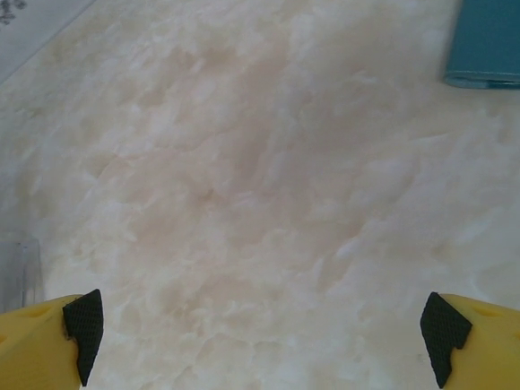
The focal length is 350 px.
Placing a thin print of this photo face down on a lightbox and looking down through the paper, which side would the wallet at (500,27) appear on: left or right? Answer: Left
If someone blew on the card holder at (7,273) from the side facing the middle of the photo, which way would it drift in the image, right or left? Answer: Left
